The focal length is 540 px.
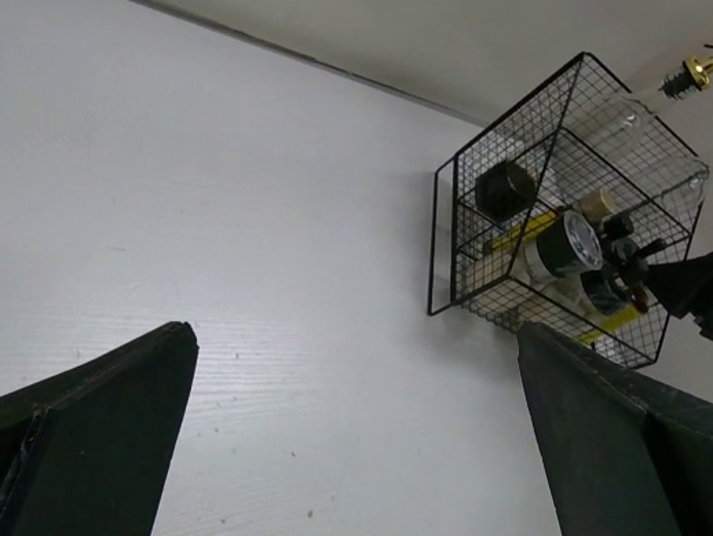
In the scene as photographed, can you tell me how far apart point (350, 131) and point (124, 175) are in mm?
280

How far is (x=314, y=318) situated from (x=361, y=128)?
0.889ft

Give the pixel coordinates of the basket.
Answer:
(483, 232)

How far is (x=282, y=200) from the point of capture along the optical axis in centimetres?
53.4

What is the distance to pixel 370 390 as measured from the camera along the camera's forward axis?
50.0cm

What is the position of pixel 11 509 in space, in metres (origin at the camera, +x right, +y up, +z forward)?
(-0.049, -0.034, 0.077)

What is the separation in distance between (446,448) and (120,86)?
45.0cm

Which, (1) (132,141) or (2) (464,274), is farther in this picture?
(2) (464,274)

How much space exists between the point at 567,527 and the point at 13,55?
50.5 cm

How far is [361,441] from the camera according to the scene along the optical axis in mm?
471

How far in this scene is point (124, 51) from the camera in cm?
50.0

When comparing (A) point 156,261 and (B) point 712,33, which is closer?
(A) point 156,261

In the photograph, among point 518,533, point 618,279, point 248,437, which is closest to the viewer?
point 248,437

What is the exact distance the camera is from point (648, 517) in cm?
7.8

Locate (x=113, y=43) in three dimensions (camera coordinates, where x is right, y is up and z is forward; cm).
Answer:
(-22.0, 20.3, 49.5)

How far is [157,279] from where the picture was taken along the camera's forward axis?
0.426 metres

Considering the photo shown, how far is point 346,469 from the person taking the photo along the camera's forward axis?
450 millimetres

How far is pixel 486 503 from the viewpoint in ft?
1.710
